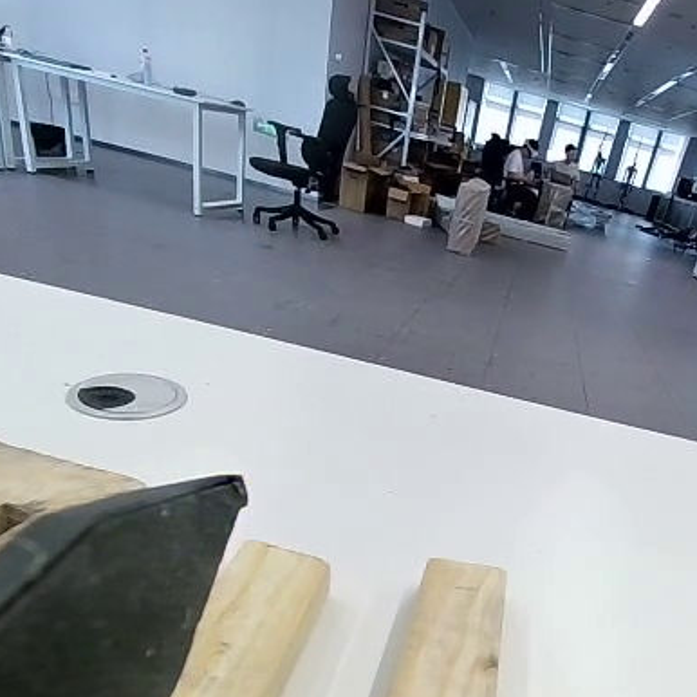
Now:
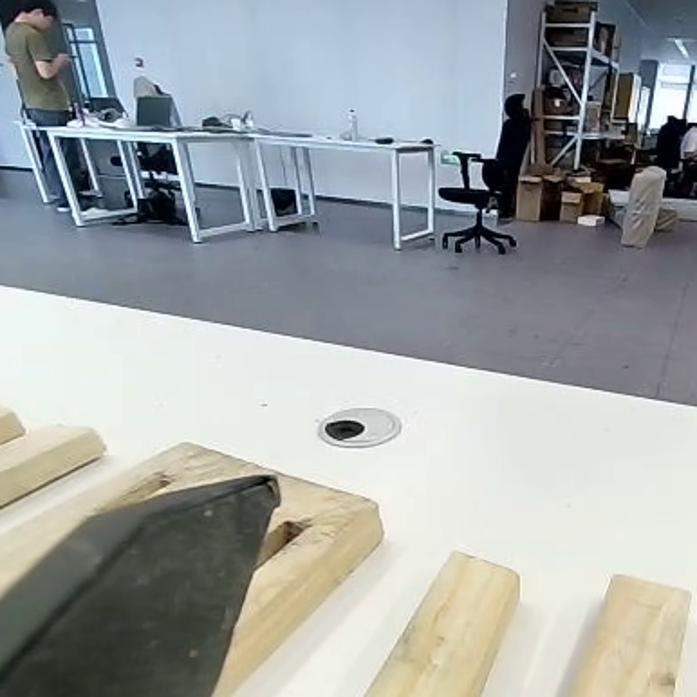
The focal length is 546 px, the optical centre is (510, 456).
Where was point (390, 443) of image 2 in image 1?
[170, 416]
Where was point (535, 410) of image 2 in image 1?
[354, 391]
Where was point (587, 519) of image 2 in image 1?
[409, 505]
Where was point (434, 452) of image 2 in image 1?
[227, 429]
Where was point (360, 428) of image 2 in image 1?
[129, 397]
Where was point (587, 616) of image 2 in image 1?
[407, 607]
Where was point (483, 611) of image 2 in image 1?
[282, 608]
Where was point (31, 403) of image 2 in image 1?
out of view
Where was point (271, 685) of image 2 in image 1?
out of view
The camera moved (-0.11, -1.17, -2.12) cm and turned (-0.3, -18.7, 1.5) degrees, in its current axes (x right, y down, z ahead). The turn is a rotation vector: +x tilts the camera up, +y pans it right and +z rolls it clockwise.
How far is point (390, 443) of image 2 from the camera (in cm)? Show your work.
In image 1: (170, 416)
Lens distortion: small
Corrected for the turn = (170, 416) rotated by (0.3, 18.7, -1.5) degrees = (381, 424)
Disparity in y = 424 − 443 = -19 px
Pixels from centre = 424 − 456 = -32 px
Depth = (focal length × move down − pixels from centre × move ahead) ÷ disparity = (546 × (-1.17) − (-32) × (-2.12)) ÷ (-19) = (-638.82 − 67.84) ÷ (-19) = -706.66 ÷ (-19) = 37.2 cm
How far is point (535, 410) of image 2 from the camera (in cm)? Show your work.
In image 1: (354, 391)
Lens distortion: small
Corrected for the turn = (354, 391) rotated by (0.3, 18.7, -1.5) degrees = (535, 392)
Disparity in y = 392 − 410 = -18 px
Pixels from centre = 392 − 456 = -64 px
Depth = (focal length × move down − pixels from centre × move ahead) ÷ disparity = (546 × (-1.17) − (-64) × (-2.12)) ÷ (-18) = (-638.82 − 135.68) ÷ (-18) = -774.5 ÷ (-18) = 43.0 cm
